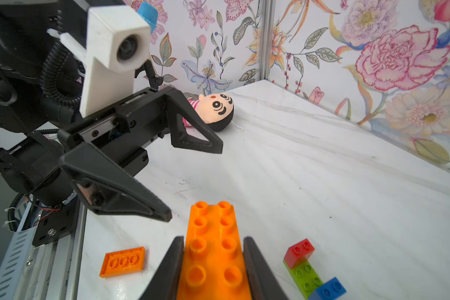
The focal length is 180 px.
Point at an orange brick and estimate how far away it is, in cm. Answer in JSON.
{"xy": [123, 262], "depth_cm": 28.6}
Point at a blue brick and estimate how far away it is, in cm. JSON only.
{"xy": [331, 290], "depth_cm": 20.3}
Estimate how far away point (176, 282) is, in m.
0.071
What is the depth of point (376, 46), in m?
0.430
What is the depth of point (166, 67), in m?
0.656
